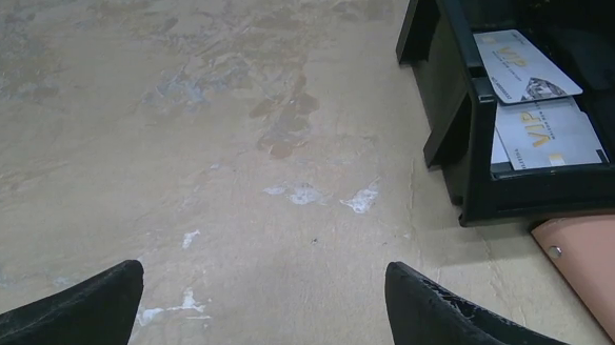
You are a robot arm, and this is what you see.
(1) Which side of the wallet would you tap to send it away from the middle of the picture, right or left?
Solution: left
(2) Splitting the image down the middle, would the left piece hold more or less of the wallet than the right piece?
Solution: less
